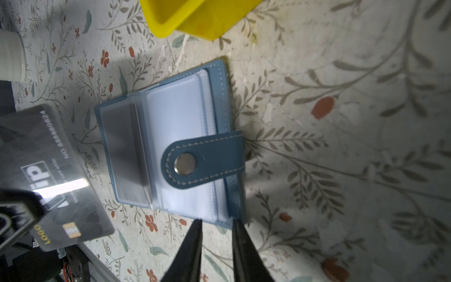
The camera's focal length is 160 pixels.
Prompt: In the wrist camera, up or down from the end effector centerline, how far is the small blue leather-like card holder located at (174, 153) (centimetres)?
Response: Up 5.1 centimetres

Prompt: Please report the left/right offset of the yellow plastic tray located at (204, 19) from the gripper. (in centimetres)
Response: Left 0.7 centimetres

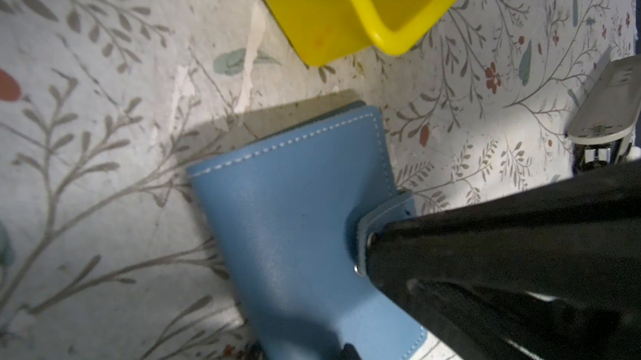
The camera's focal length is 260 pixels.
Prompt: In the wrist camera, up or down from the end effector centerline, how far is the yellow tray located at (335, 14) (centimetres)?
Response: Up 10.0 centimetres

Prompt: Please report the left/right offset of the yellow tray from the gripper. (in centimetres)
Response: Right 1.0 centimetres

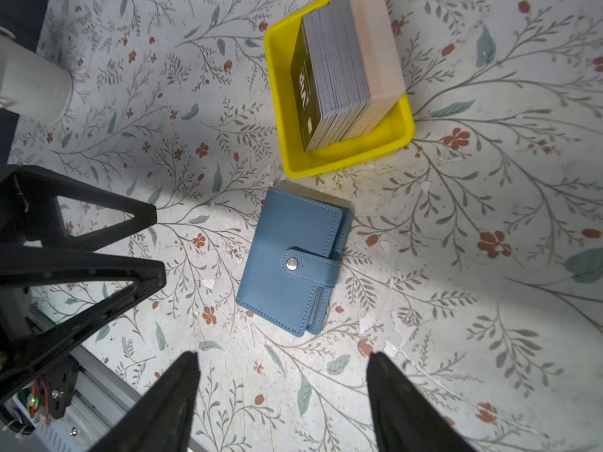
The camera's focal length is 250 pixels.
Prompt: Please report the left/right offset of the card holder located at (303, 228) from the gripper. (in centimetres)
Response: Right 1.3 centimetres

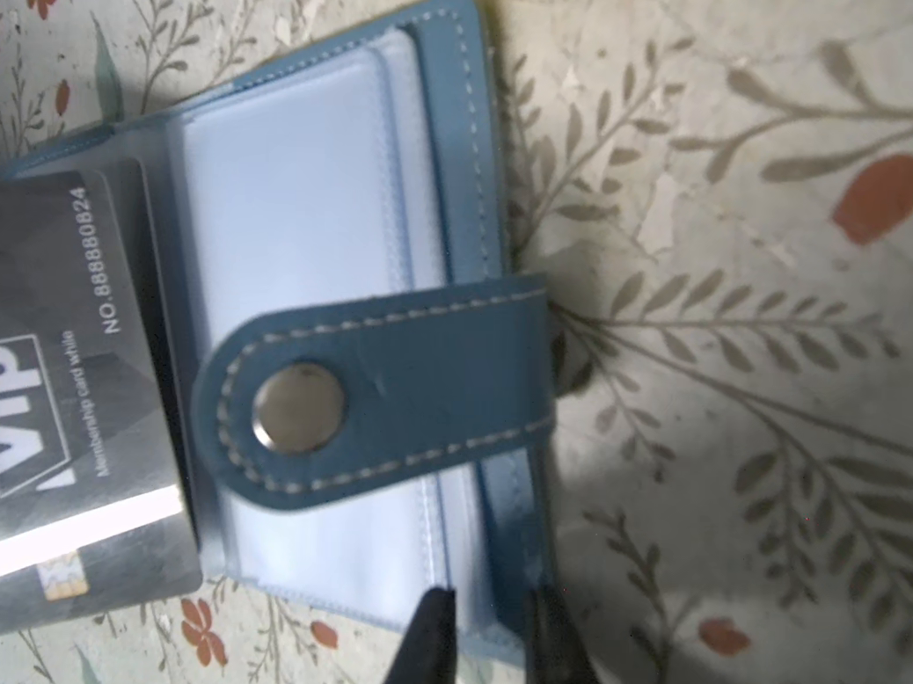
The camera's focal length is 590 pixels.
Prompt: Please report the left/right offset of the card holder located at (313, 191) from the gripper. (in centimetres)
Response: Left 3.4 centimetres

